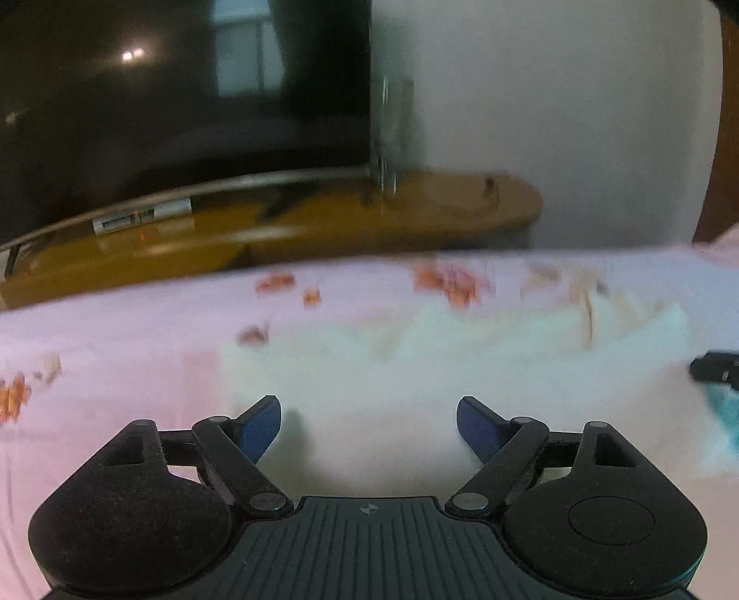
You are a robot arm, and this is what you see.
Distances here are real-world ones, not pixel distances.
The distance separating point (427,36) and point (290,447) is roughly ninety-nine centimetres.
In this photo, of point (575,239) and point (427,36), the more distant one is point (575,239).
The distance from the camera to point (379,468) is fifteen centimetres.
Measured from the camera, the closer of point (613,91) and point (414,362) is point (414,362).
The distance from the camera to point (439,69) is seventy-five centimetres.
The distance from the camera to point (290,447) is sixteen centimetres.
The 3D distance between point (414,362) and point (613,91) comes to one hundred thirty-one centimetres.
